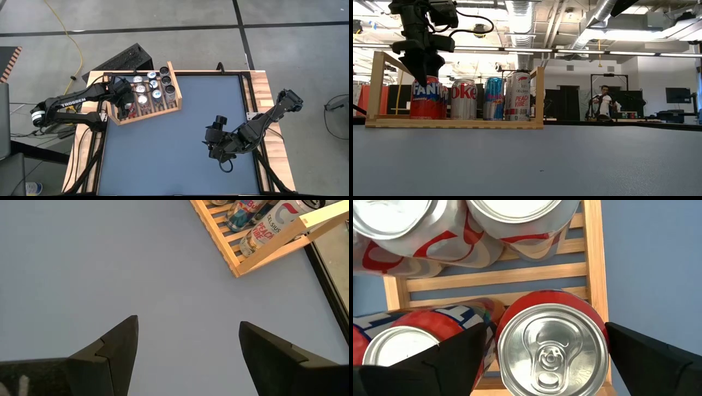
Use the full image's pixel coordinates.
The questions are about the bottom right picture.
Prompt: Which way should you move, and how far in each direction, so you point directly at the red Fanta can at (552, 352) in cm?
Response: I'd say 0.2 centimetres to the right and 0.2 centimetres down.

